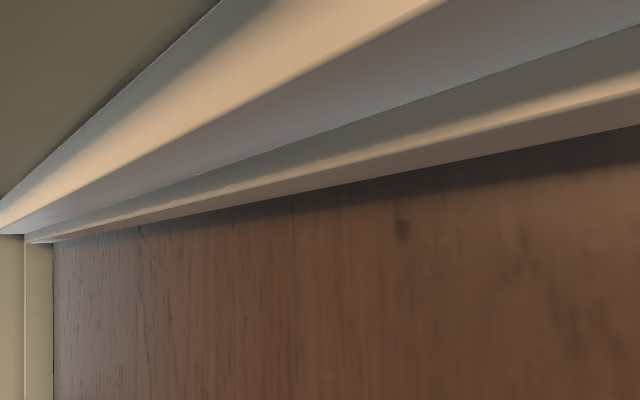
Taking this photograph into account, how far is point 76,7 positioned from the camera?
0.438 feet

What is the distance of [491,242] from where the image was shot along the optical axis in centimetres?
14.0

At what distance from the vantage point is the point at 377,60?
0.317ft

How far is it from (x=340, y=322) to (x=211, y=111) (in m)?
0.096

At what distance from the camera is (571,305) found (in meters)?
0.123

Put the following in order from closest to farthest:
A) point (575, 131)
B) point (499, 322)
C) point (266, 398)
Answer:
point (575, 131), point (499, 322), point (266, 398)

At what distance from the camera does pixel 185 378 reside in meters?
0.302

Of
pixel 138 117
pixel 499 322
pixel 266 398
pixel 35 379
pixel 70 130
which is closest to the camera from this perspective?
pixel 499 322

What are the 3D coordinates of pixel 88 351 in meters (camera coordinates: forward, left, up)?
(0.480, 0.217, -0.142)

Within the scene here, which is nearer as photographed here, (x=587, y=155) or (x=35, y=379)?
(x=587, y=155)

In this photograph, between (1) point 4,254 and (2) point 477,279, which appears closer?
(2) point 477,279

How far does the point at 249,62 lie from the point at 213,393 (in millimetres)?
209

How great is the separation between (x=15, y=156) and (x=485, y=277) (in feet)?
0.965

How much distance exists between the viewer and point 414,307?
6.37 inches

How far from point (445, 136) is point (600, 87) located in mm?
34

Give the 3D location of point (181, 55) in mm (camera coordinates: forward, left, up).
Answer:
(150, 40, 42)

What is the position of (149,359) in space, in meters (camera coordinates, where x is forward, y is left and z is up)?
(0.351, 0.116, -0.109)

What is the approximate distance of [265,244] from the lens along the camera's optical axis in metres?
0.233

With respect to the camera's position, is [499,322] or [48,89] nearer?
[499,322]

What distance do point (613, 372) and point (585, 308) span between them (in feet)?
0.048

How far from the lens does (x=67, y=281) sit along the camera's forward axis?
55.5cm

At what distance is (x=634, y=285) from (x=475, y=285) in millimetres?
41

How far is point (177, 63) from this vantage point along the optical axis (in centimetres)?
15.2
